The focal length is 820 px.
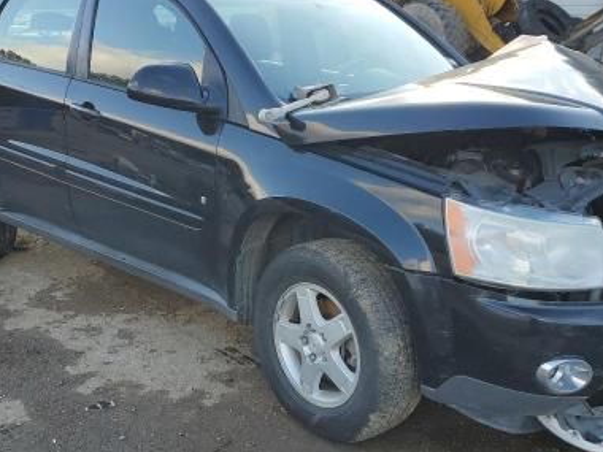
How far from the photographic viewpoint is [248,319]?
351 cm

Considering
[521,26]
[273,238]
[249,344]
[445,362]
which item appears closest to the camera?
[445,362]

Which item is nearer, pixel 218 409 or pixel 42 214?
pixel 218 409

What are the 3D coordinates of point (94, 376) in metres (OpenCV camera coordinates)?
(-0.96, 0.70, 3.74)

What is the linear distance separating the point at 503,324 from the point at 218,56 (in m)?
1.64

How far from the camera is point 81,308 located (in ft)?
14.9

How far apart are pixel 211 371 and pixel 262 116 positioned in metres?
1.29

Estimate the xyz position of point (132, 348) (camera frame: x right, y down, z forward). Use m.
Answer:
(-0.84, 0.61, 4.04)

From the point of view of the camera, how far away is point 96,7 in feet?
13.2

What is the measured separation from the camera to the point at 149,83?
3340 mm

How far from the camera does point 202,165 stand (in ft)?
11.2

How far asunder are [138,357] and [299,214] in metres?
1.31

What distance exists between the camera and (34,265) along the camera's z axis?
5216mm

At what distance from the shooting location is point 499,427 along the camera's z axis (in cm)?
277

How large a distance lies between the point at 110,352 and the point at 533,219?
2.25 m

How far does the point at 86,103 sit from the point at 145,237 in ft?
2.36

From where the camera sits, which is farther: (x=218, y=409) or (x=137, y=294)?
(x=137, y=294)

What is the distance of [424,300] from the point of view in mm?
2765

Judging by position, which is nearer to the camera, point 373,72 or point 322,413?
point 322,413

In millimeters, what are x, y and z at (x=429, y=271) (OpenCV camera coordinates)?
(424, 154, 2733)

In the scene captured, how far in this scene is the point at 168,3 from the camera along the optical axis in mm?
3680

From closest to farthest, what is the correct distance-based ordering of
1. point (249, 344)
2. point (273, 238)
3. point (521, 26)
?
point (273, 238) < point (249, 344) < point (521, 26)

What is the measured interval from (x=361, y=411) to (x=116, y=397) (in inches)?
46.5
